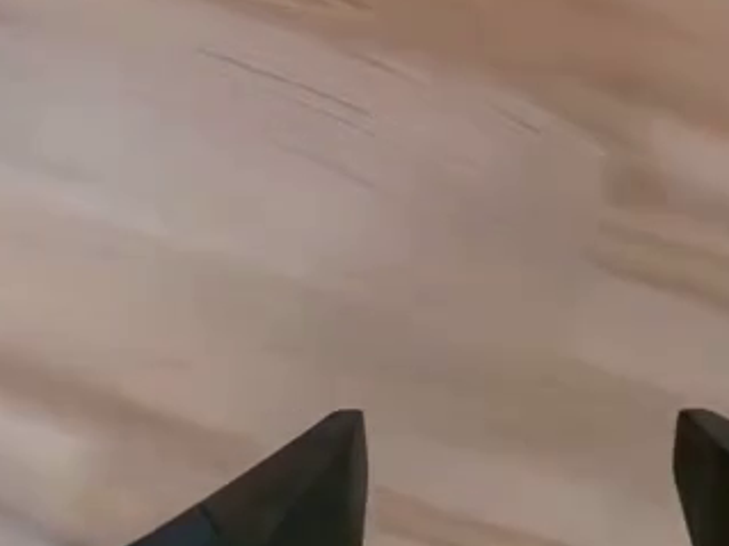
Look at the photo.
Query: How far off is the surface at x=318, y=501 from whoever took this picture?
Result: Approximately 8.0 cm
Query: How far off is the surface at x=197, y=483 from whoever took this picture?
Result: Approximately 16.6 cm
Query: How far off is the surface at x=682, y=44 from whoever took this picture?
Result: Approximately 13.0 cm
Query: How far off is the surface at x=721, y=172 from whoever took this picture?
Result: Approximately 13.1 cm
